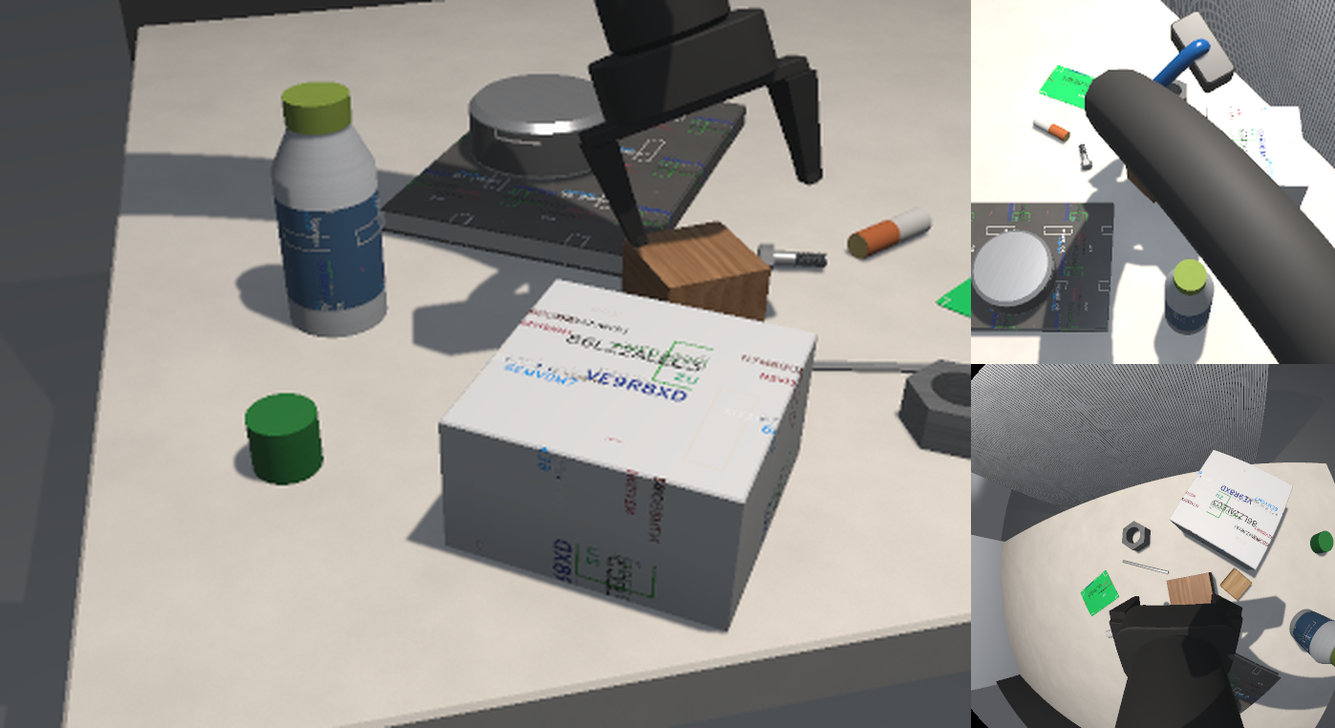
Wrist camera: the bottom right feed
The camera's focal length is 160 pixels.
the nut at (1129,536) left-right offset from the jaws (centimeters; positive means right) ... -7
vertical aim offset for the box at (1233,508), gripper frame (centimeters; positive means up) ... +9
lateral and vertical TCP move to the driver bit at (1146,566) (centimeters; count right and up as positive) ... [-4, +1]
